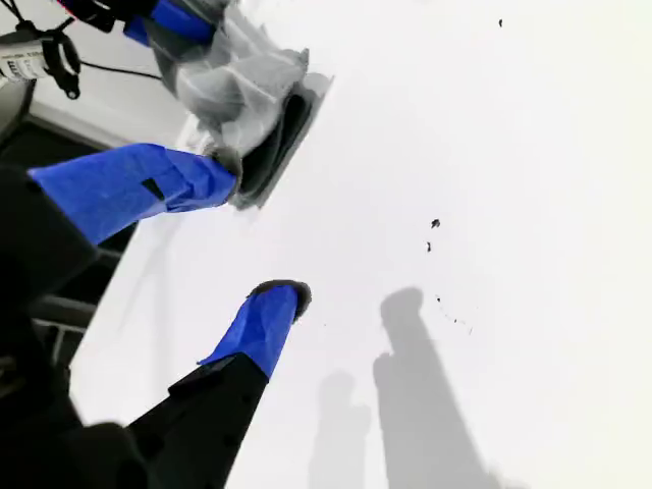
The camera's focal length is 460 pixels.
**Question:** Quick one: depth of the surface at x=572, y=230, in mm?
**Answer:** Looks like 112 millimetres.

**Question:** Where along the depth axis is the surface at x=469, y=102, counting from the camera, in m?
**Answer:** Approximately 0.154 metres.

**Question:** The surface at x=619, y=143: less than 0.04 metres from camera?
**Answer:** no

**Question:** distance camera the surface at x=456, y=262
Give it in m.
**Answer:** 0.138 metres or so.

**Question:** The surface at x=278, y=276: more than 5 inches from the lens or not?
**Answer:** yes

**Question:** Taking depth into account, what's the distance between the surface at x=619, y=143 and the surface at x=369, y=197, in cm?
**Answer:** 9.4 centimetres

